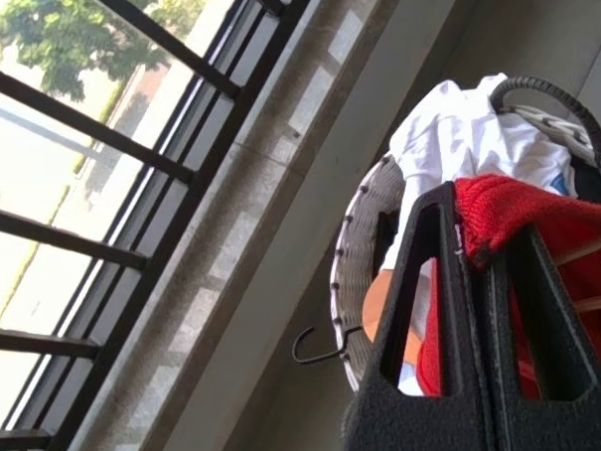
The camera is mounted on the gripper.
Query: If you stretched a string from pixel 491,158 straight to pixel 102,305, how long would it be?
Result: 56.0 centimeters
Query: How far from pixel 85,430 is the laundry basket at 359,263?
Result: 46.9 centimeters
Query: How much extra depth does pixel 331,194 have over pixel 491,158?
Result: 35.3 centimeters
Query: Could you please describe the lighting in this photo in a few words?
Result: Bright daylight outside, dimmer indoors
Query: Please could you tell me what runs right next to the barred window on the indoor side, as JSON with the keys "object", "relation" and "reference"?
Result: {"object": "stone ledge", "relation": "next to", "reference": "barred window"}
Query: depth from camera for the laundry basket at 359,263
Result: 77.8 centimeters
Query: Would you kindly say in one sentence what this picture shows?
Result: A black gripper is holding a red knitted cloth over a round woven basket that contains white clothing.
